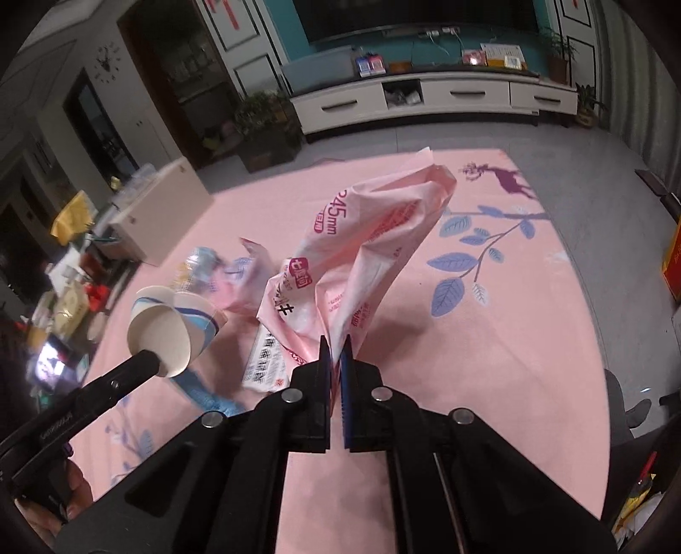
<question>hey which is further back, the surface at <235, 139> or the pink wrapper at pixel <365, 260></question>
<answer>surface at <235, 139></answer>
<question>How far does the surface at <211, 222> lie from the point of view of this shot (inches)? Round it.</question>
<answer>18</answer>
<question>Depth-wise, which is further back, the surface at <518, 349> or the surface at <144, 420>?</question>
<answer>surface at <144, 420></answer>
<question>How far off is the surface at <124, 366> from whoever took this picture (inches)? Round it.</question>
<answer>5</answer>
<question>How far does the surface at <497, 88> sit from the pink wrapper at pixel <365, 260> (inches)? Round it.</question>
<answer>73</answer>
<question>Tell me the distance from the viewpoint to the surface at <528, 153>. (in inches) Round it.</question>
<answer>40</answer>
